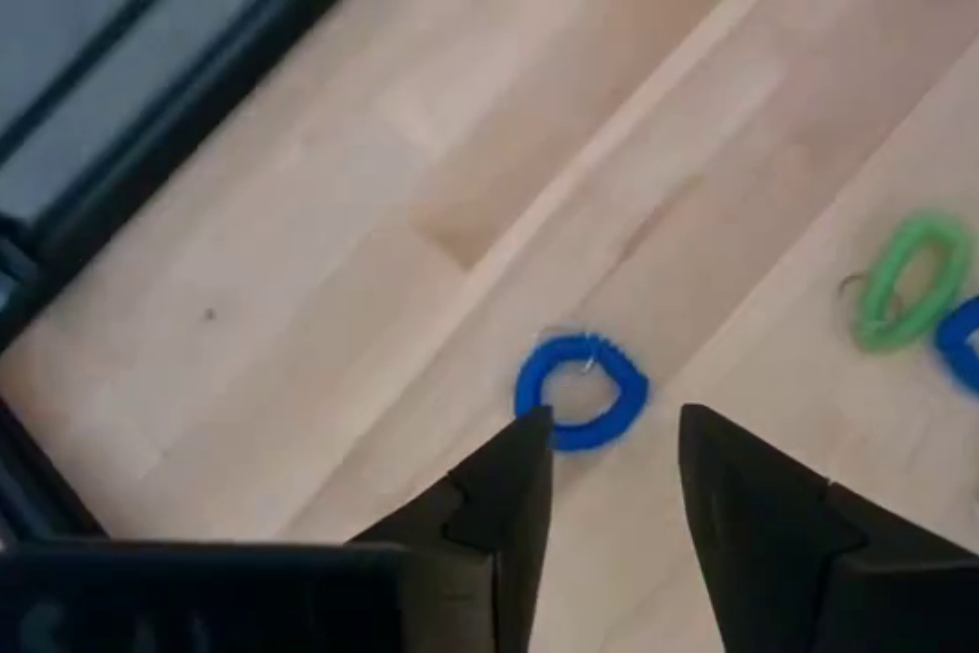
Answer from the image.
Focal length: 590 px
1. A box must be placed so both the blue keychain at pixel (579, 347) and the green keychain at pixel (930, 227) are to its left in the image. Which one should it sit just beside, the green keychain at pixel (930, 227) or the blue keychain at pixel (579, 347)?
the green keychain
2. If this photo were flipped top-to-bottom, would the green keychain at pixel (930, 227) appear to the left or right of the blue keychain at pixel (579, 347)?
right
